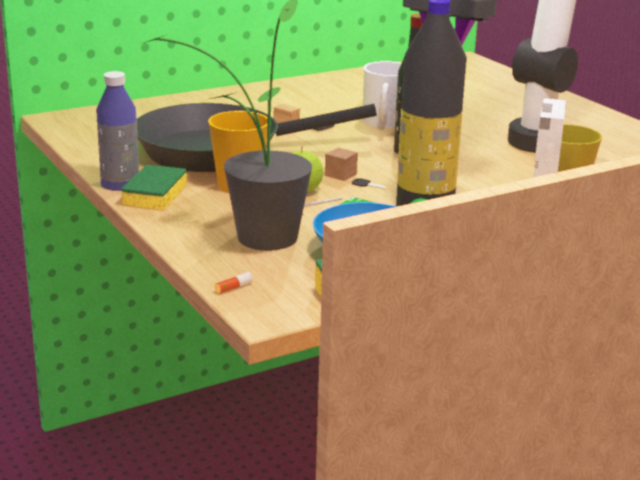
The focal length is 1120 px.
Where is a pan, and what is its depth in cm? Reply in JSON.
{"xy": [196, 135], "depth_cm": 192.3}
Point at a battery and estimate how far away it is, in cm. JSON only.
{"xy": [233, 282], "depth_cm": 141.3}
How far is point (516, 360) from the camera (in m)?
1.247
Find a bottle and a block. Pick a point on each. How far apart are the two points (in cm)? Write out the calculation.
Bottle: at (116, 134), depth ≈ 166.3 cm
Block: at (341, 164), depth ≈ 175.2 cm
Offset across the image ≈ 33.8 cm
Depth offset = 175.2 - 166.3 = 8.9 cm
Total distance = √(offset across the image² + depth offset²) = √(33.8² + 8.9²) = 35.0 cm
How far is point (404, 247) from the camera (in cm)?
109.8
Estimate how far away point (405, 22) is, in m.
2.351
